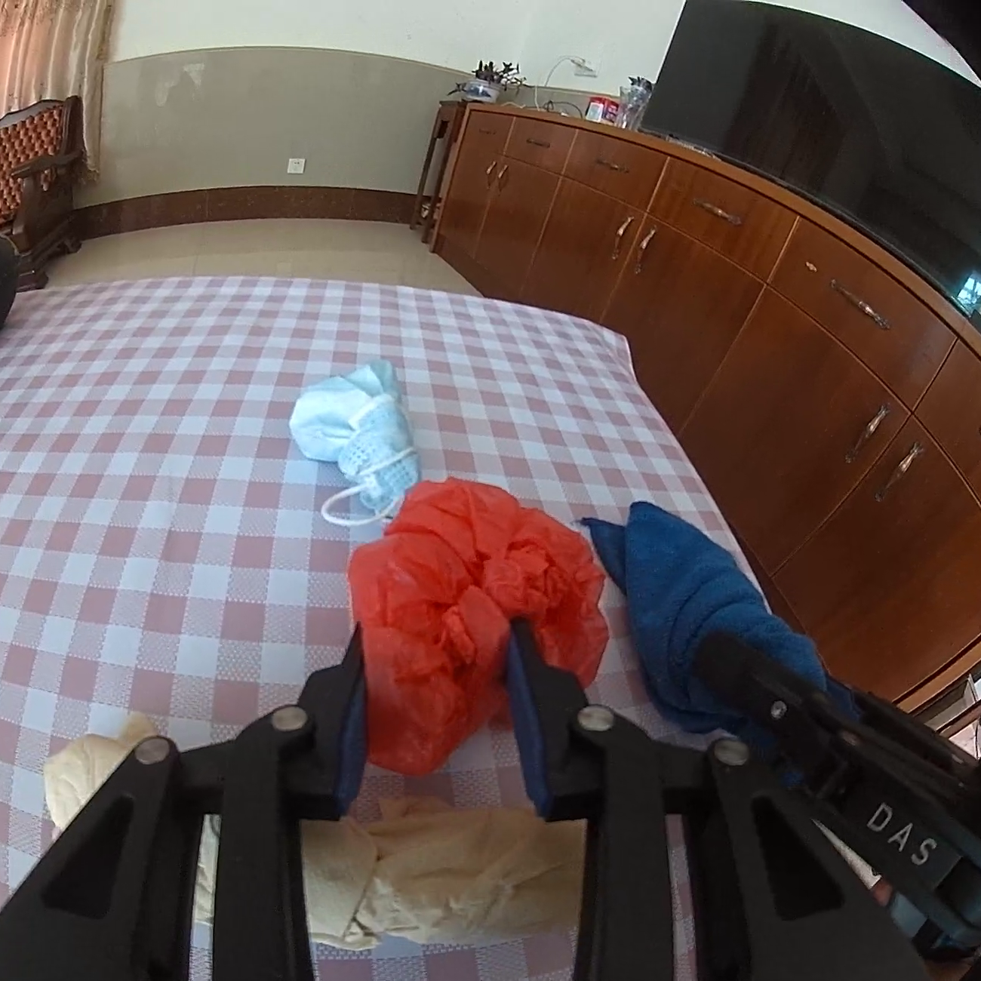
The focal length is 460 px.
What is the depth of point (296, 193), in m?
1.883
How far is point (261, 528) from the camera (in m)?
0.170
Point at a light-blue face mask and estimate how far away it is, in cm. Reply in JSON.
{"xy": [350, 420], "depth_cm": 17.5}
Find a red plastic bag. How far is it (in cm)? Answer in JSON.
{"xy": [463, 560], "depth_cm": 12.0}
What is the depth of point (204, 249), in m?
1.539
